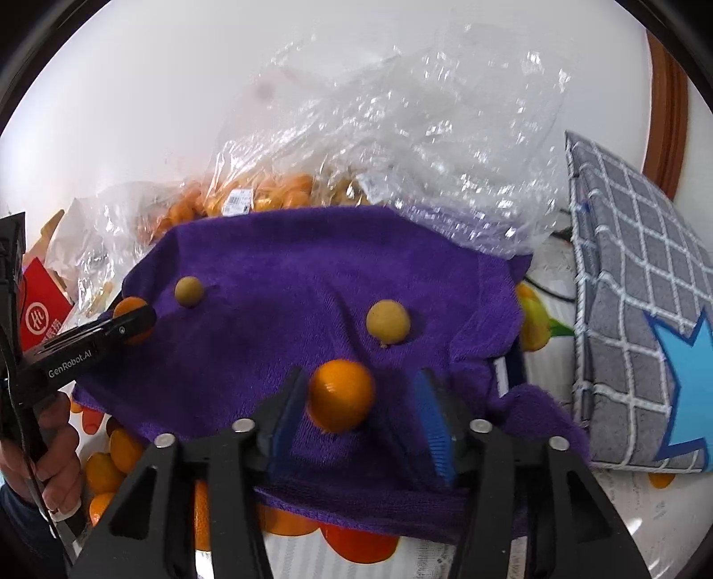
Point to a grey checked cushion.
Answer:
(637, 312)

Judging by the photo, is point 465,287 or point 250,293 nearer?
point 465,287

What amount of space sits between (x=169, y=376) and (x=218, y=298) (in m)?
0.08

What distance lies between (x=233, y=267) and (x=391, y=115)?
8.32 inches

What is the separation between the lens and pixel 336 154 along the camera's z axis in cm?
27.5

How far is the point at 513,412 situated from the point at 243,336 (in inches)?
6.71

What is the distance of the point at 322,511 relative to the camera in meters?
0.08

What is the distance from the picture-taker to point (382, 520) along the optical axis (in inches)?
2.89

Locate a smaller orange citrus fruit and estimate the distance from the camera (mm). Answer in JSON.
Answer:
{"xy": [341, 395], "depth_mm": 116}

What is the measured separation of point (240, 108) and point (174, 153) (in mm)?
208

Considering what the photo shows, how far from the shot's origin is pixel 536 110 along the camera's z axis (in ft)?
0.42

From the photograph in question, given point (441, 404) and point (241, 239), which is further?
point (241, 239)

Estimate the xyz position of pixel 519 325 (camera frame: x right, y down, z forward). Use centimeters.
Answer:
(8.1, 1.1, 12.3)

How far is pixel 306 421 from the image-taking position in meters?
0.14

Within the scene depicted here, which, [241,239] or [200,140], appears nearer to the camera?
[241,239]

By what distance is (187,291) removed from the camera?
19.7cm

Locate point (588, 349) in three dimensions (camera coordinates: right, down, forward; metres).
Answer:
(0.136, 0.028, 0.121)

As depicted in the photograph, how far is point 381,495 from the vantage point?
0.272 ft

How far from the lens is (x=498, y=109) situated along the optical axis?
0.489 ft
